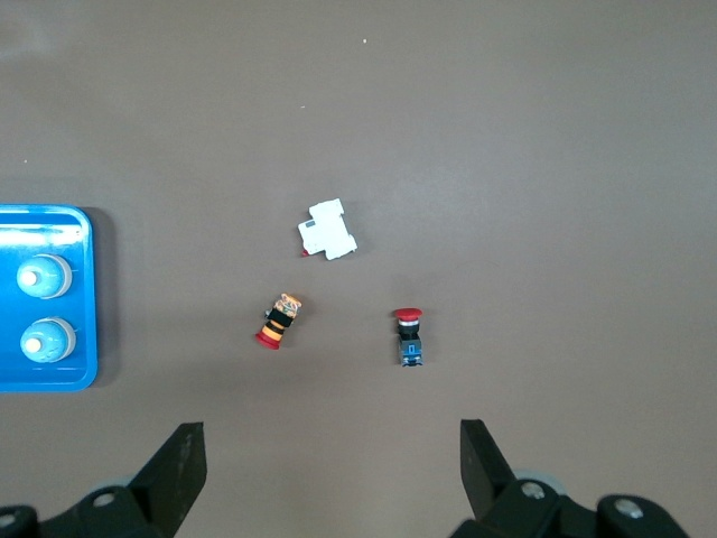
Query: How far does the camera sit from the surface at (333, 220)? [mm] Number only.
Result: 595
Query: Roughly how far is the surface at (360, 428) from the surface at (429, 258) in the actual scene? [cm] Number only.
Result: 27.6
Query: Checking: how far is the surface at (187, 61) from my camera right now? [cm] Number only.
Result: 61.0
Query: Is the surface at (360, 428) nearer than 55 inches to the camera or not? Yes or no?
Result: yes
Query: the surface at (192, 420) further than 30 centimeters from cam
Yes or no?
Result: yes
